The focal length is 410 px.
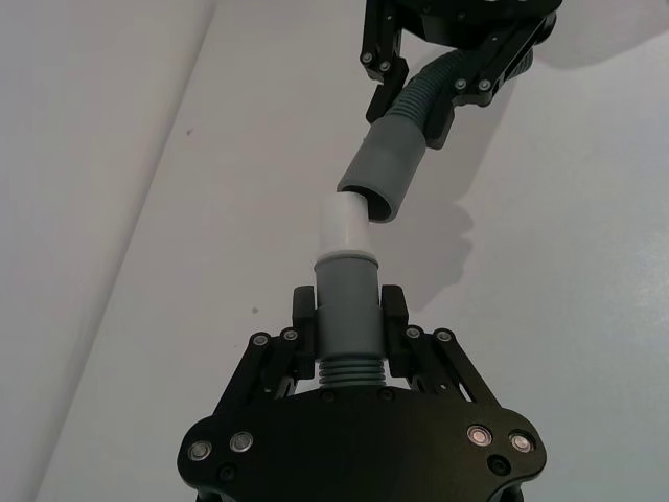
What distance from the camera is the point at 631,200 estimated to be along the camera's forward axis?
29.9 cm

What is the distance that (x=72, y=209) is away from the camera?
0.450m

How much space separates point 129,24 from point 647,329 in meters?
0.617

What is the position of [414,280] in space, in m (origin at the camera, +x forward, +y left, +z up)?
(0.305, -0.058, -0.027)

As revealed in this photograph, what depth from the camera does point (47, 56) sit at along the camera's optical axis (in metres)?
0.429

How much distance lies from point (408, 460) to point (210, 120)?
509mm

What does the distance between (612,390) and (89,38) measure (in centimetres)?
60.1

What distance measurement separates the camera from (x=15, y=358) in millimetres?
365

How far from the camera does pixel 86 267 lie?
0.438 meters

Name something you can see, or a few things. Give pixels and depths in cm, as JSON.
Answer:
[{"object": "socket", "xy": [384, 173], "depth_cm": 17.4}]

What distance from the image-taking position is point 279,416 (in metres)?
0.104

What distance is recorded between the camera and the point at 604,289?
268mm

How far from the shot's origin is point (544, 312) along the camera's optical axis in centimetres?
26.9

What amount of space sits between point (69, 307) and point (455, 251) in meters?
0.376

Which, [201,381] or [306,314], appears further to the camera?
[201,381]

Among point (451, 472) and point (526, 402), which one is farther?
point (526, 402)

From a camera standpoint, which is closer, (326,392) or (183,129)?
(326,392)

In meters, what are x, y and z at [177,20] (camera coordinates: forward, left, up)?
(0.576, 0.224, 0.316)
